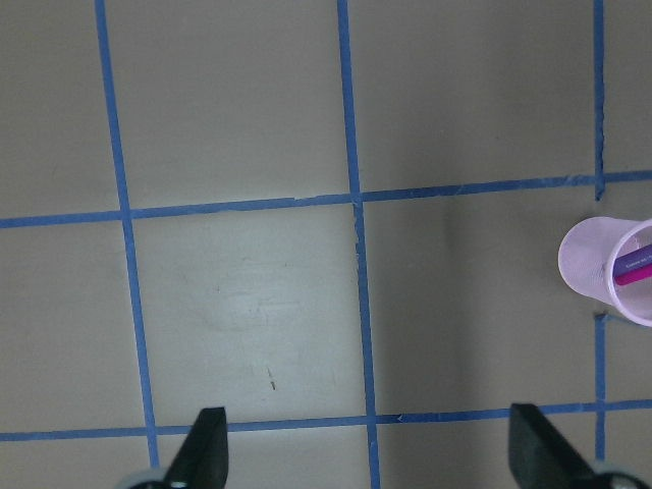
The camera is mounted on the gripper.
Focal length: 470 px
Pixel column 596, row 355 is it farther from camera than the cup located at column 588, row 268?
Yes
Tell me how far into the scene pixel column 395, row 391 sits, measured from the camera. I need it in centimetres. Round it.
50 cm
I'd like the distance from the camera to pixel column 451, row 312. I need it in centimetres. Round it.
49 cm
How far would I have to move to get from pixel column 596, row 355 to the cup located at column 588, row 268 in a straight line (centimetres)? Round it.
13 cm
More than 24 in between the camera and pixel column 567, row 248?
No
